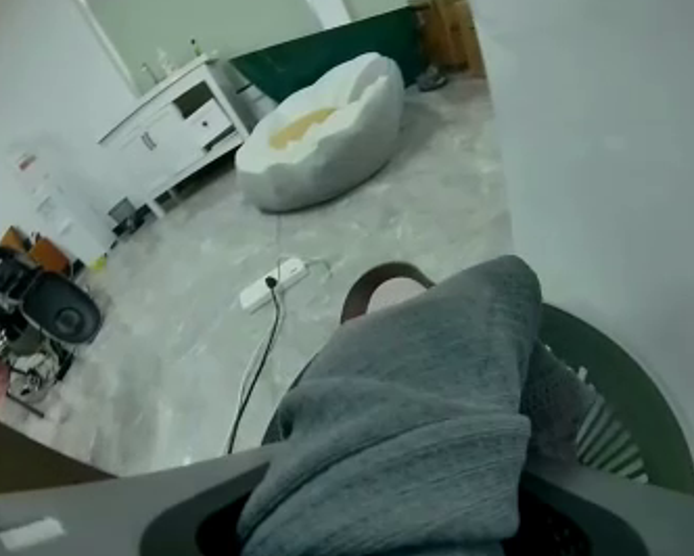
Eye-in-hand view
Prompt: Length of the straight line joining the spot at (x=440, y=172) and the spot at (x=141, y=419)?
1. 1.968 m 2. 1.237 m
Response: 2

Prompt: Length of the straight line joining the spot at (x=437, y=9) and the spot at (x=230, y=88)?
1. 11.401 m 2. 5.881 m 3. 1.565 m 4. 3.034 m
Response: 3

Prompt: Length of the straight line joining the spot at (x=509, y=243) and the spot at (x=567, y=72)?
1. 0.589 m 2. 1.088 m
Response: 1

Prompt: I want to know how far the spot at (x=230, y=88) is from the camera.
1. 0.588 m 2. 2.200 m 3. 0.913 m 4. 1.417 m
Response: 2

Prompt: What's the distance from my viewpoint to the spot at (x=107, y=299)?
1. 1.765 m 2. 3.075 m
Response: 1

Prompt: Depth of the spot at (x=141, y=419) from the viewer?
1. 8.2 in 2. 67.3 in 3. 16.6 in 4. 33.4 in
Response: 4

